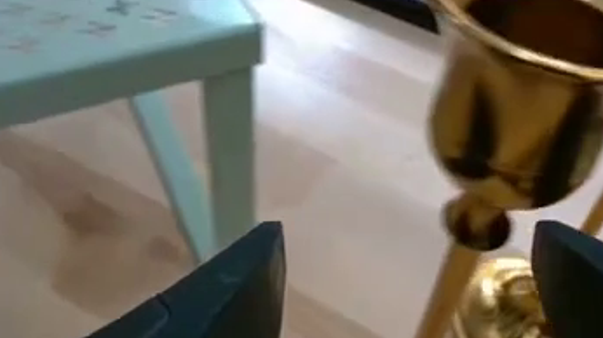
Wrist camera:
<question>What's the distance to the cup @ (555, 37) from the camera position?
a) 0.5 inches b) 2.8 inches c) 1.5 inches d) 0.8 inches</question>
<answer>b) 2.8 inches</answer>
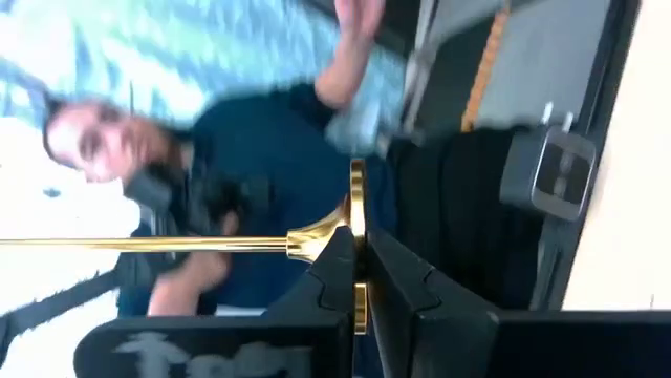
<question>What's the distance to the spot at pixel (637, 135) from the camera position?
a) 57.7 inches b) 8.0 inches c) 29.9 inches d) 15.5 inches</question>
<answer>b) 8.0 inches</answer>
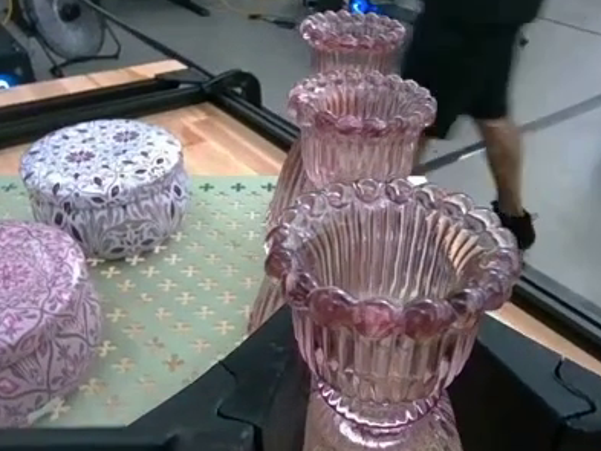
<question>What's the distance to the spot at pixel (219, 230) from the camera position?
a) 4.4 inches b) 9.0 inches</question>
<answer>b) 9.0 inches</answer>
